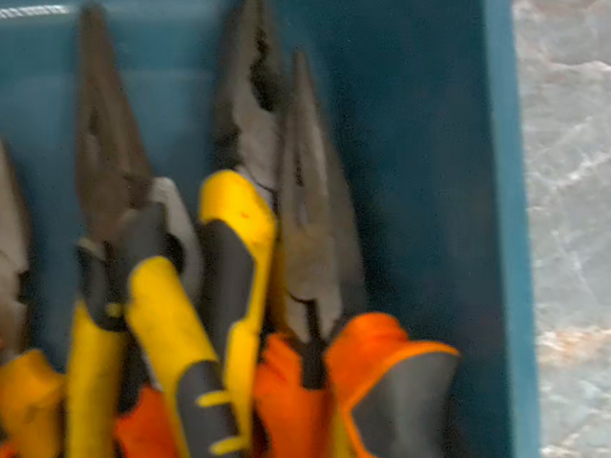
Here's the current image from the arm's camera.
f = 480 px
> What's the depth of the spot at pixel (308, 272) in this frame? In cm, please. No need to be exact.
12 centimetres
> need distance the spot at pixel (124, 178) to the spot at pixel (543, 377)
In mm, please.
145 millimetres
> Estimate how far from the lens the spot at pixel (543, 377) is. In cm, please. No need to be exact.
18 centimetres
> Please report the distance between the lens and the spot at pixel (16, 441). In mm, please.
101 millimetres
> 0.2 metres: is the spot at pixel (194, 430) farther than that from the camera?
no
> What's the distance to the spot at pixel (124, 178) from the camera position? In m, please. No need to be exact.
0.12 metres
